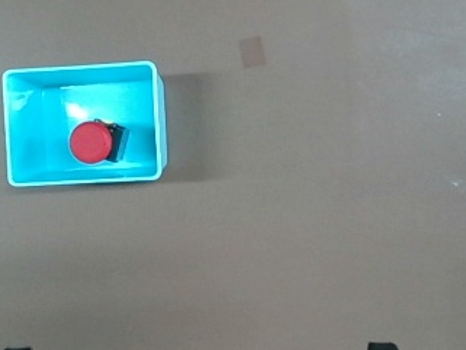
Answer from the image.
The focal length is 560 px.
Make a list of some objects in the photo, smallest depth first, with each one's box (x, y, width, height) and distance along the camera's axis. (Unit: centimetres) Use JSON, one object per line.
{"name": "red push button", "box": [70, 121, 43, 43], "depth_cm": 49.8}
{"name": "blue plastic tray", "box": [1, 61, 166, 126], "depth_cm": 57.9}

